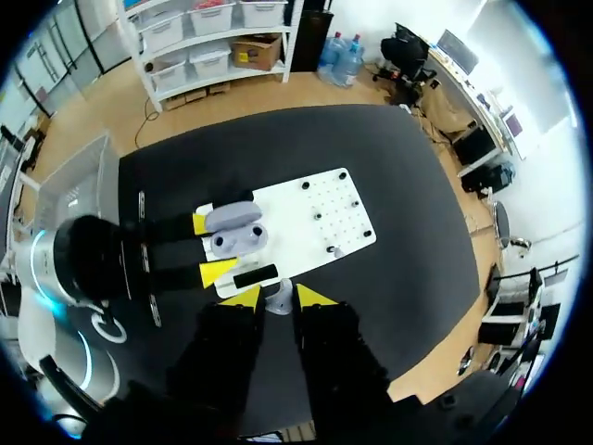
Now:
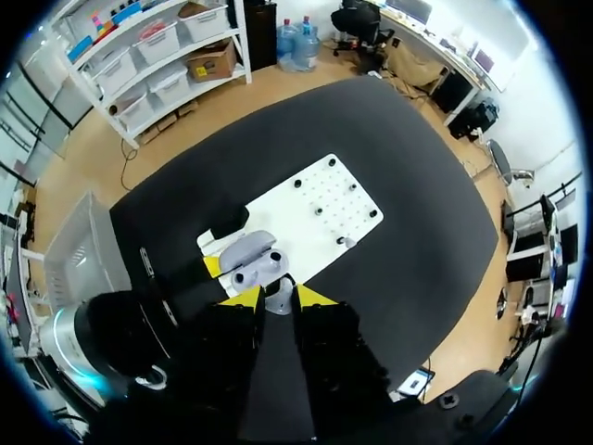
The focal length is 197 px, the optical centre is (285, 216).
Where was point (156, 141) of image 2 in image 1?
[179, 110]
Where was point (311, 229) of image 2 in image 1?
[306, 231]
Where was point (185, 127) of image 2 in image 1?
[211, 105]
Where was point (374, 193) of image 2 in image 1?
[373, 215]
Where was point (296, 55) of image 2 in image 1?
[337, 69]
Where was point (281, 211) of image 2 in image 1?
[283, 206]
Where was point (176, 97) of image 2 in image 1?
[212, 74]
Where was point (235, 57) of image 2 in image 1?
[279, 53]
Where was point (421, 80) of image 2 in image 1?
[448, 127]
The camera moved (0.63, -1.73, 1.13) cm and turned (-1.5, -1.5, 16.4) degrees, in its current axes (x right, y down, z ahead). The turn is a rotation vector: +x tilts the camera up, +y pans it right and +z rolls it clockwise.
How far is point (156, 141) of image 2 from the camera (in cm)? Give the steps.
Match in image 1: (179, 110)
Lens distortion: too large to triangulate
Depth by eye ≈ 126.9 cm
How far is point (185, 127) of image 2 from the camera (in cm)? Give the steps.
Match in image 1: (211, 105)
Lens distortion: too large to triangulate
Depth by eye ≈ 130.0 cm
